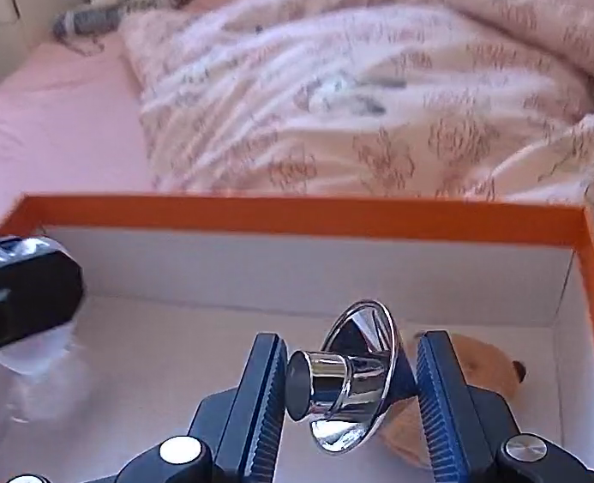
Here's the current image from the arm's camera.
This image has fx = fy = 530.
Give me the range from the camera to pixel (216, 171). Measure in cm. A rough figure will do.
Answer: ~43 cm
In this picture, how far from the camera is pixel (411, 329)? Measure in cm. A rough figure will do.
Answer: ~21 cm
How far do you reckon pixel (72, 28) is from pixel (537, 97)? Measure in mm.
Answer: ~1261 mm
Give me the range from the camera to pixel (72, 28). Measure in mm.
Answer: ~1224 mm
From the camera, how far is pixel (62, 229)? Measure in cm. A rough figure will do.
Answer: ~23 cm
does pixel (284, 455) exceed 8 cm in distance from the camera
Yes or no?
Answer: Yes
